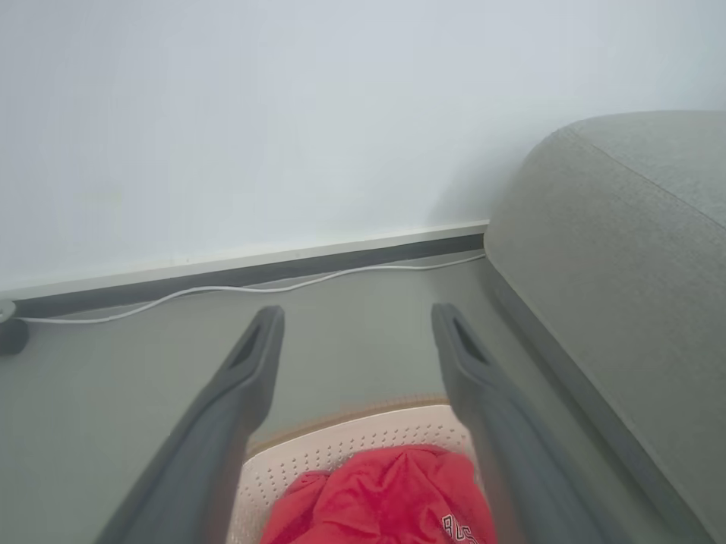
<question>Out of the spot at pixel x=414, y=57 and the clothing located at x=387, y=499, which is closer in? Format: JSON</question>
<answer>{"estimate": "clothing located at x=387, y=499"}</answer>
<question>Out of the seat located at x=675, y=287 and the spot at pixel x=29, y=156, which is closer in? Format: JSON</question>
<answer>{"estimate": "seat located at x=675, y=287"}</answer>
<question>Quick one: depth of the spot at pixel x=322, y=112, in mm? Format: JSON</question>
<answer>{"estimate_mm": 540}</answer>
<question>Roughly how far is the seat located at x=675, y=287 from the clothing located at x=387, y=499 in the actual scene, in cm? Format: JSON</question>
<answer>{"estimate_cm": 36.5}</answer>
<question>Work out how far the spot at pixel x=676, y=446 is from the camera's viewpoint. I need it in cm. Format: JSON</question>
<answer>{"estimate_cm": 36.3}</answer>
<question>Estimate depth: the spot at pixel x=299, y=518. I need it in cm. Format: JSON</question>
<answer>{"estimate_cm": 37.2}</answer>
